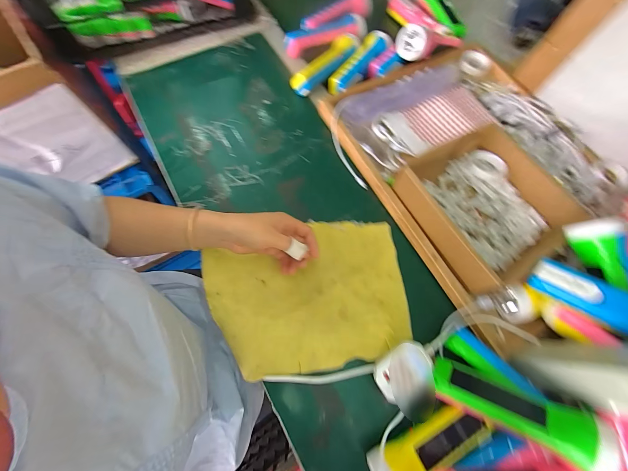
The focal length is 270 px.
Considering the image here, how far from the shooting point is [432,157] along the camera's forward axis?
0.421 meters

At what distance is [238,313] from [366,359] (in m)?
0.188

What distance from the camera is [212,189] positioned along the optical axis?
44.2cm

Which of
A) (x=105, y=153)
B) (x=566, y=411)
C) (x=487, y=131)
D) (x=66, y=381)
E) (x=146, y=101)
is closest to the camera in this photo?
(x=66, y=381)

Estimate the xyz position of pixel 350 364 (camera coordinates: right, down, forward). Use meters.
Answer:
(0.049, 0.175, 0.362)

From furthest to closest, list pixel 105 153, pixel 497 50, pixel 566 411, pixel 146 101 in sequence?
pixel 497 50
pixel 105 153
pixel 146 101
pixel 566 411

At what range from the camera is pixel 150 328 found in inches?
10.44

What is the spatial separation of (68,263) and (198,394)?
0.660 ft

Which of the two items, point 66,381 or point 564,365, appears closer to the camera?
point 66,381

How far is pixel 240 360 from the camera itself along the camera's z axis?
357mm

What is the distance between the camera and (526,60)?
521 mm

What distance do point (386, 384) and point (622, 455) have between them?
0.220 meters

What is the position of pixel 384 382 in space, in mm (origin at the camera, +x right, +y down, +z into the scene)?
(89, 185, 336)

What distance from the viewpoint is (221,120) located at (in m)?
0.489

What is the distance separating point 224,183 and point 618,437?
1.844ft

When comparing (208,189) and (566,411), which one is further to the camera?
(208,189)

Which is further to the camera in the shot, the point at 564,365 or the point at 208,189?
the point at 208,189

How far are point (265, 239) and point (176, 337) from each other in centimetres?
14.7

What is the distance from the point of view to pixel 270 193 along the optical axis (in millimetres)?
445

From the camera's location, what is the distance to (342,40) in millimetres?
525

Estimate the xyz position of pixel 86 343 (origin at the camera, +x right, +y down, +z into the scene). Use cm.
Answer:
(-16.4, 7.8, 19.2)

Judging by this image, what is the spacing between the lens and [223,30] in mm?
564

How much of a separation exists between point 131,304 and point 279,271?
0.188m
